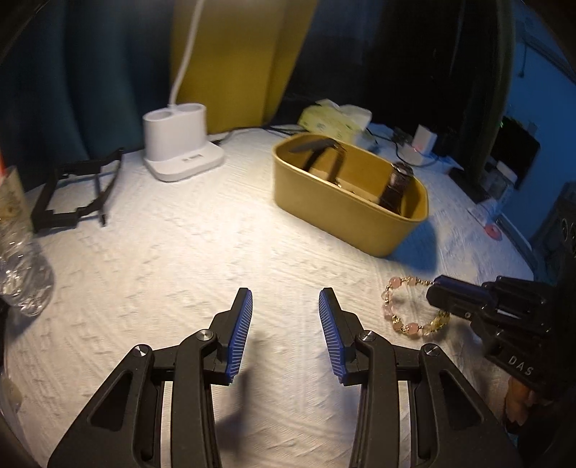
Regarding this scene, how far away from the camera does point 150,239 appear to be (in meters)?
0.17

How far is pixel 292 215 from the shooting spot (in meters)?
0.23

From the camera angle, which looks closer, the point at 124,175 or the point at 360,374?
the point at 360,374

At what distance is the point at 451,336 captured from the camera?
146 mm

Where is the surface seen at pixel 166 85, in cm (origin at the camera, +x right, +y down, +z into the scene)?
(-19.3, -24.2, 25.8)

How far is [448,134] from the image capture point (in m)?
0.39

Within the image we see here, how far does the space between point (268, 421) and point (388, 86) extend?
1.09 m

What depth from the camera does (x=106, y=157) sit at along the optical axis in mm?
212

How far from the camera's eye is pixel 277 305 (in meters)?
0.15

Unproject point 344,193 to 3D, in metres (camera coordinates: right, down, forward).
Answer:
(0.047, -0.034, 0.174)

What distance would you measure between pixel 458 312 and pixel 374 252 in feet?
0.33

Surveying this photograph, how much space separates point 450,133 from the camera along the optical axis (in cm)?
38.6

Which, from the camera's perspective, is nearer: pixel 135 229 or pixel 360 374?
pixel 360 374

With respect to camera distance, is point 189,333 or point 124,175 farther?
point 124,175

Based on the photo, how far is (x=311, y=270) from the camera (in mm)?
182

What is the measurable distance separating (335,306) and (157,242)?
6.22 inches

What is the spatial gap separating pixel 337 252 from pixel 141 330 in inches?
6.87
